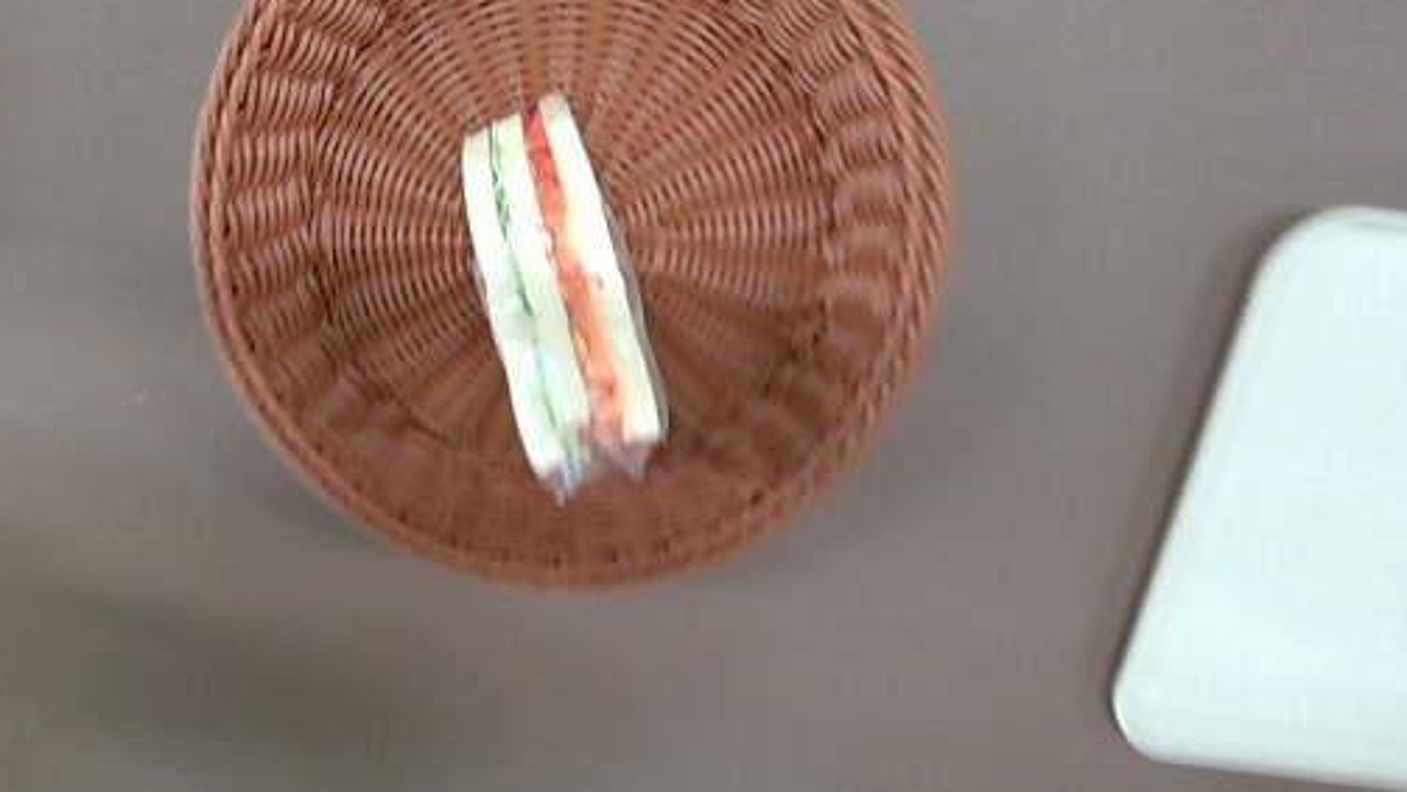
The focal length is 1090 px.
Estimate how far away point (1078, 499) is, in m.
0.50
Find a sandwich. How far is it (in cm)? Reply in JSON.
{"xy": [563, 300], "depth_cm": 39.0}
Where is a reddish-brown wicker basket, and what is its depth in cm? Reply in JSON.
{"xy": [295, 163], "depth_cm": 45.1}
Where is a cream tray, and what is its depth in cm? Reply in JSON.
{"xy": [1299, 530], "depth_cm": 49.8}
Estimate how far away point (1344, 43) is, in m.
0.43
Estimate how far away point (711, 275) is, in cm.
46.6
